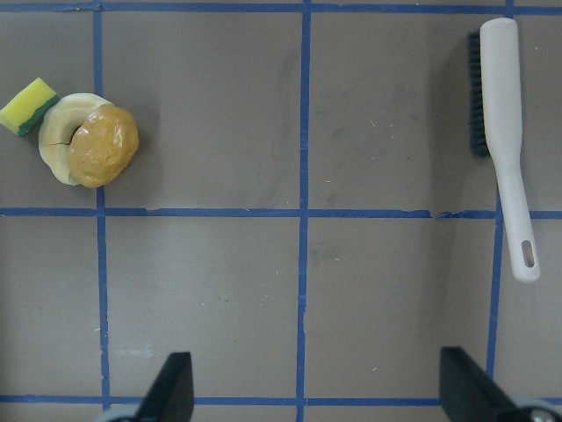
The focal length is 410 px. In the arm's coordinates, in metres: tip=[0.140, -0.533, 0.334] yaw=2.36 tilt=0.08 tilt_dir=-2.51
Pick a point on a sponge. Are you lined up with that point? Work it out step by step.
Sponge: pixel (24, 112)
Going straight down, the gripper lands at: (292, 253)
Error right in the picture ~ -0.284 m
Error up in the picture ~ 0.166 m
Picture right, in the arm's axes = (cos(yaw), sin(yaw)) = (cos(2.36), sin(2.36)) = (-0.710, 0.704)
Picture up, in the arm's axes = (-sin(yaw), cos(yaw)) = (-0.704, -0.710)
Move = error right * picture right + error up * picture up = -0.284 * (-0.710, 0.704) + 0.166 * (-0.704, -0.710) = (0.085, -0.318) m
Goal = tip + move = (0.140, -0.533) + (0.085, -0.318) = (0.225, -0.851) m
Length of the move = sqrt(0.085**2 + (-0.318)**2) = 0.329 m
Lined up (within 0.02 m)? 0.329 >= 0.02, so no
